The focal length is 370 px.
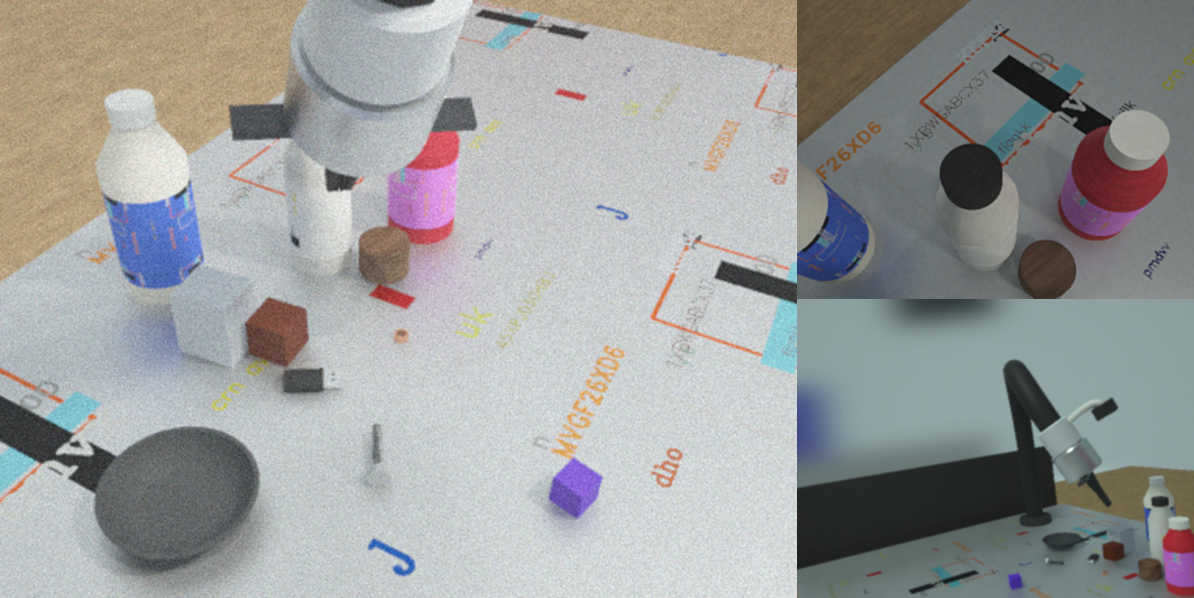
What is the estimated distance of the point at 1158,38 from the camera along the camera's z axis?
1.253 feet

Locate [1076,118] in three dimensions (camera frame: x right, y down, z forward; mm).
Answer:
(73, -27, 342)

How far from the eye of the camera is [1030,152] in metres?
0.327

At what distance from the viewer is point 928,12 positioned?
1544 millimetres

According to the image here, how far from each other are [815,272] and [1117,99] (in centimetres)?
28.7

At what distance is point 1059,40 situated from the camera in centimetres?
38.5

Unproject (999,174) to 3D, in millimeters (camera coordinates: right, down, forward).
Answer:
(2, 12, 174)

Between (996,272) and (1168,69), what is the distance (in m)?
0.248

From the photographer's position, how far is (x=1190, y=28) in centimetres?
38.7

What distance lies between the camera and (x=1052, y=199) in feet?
1.005

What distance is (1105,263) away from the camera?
0.922ft

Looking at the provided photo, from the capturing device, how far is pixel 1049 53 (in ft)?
1.241

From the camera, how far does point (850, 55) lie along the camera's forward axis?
57.18 inches

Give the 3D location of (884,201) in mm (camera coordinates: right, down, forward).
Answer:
(-94, 45, 309)
